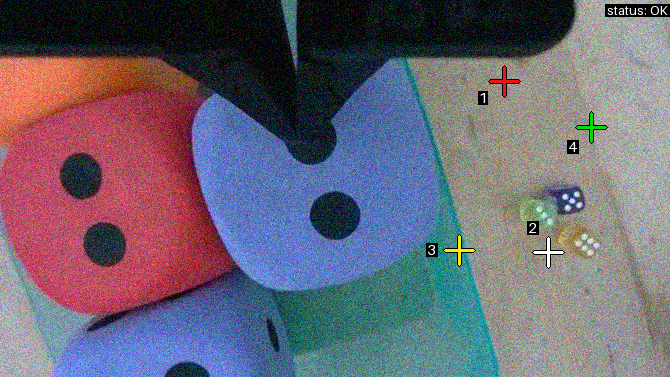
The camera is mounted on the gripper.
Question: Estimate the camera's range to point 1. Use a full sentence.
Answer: The photo places point 1 at a depth of 18.2cm.

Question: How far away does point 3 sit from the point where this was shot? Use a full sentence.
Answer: The distance from the camera to point 3 is 18.9cm.

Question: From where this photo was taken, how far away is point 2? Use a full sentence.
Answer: The distance between the lens and point 2 is 18.4cm.

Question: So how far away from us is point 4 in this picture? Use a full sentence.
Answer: Looking through the camera, point 4 is about 17.9cm away.

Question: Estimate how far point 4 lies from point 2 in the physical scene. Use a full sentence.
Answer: Point 4 lies at a distance from point 2 of about 7.1cm.

